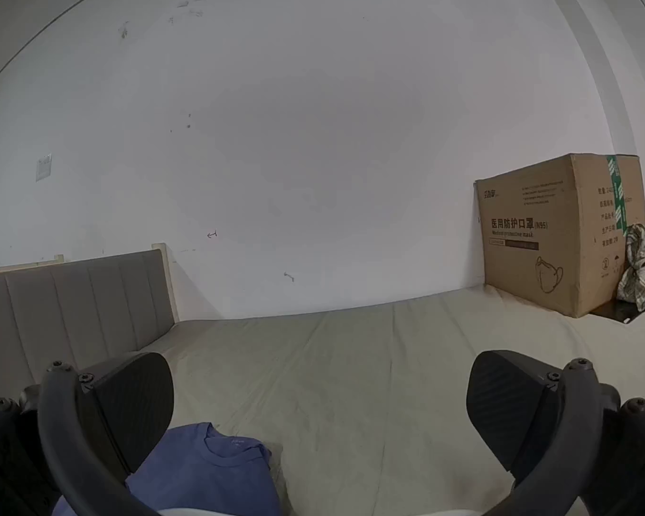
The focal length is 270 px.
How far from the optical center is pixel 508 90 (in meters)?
1.025

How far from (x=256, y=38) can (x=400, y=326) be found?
1.482 meters

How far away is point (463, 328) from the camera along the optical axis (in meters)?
0.755

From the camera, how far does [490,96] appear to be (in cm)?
103.6

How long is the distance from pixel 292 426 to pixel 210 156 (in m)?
1.127

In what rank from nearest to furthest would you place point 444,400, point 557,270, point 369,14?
point 444,400, point 557,270, point 369,14

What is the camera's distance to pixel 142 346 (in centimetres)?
86.2

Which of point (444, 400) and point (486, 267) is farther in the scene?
point (486, 267)

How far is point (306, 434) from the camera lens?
42.9 cm

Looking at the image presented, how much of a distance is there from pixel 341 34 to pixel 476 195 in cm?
104.4

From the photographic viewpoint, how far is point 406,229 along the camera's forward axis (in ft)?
3.749

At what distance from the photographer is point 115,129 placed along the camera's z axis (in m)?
1.102

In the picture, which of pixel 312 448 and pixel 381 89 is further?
pixel 381 89

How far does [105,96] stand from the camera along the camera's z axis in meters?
1.074

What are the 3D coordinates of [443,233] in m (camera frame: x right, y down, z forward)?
(0.550, -0.101, 1.142)

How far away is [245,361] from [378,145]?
99.1 centimetres

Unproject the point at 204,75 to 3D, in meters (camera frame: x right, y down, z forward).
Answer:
(-0.610, -0.908, 1.062)

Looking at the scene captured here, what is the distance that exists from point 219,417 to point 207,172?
1.022 metres

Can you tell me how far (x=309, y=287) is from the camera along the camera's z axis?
1181 mm

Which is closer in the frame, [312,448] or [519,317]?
[312,448]

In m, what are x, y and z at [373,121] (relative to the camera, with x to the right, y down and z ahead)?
(0.232, -0.603, 1.082)

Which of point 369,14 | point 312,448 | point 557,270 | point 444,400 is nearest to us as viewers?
point 312,448

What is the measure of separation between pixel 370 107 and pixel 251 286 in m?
0.979
